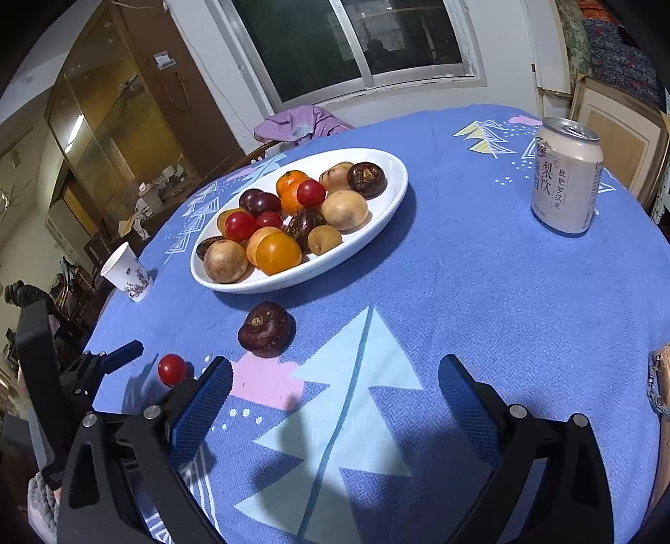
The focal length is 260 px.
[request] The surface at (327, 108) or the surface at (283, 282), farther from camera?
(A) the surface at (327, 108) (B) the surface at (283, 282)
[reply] A
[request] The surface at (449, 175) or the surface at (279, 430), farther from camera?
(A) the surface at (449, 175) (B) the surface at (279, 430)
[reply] A
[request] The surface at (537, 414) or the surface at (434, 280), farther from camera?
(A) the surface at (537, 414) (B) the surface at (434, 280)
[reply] B
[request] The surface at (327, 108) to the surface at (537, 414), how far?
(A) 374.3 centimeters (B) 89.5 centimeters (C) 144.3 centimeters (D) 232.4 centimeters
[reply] C
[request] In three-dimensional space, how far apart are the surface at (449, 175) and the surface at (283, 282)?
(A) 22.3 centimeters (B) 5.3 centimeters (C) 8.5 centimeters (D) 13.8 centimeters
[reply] A
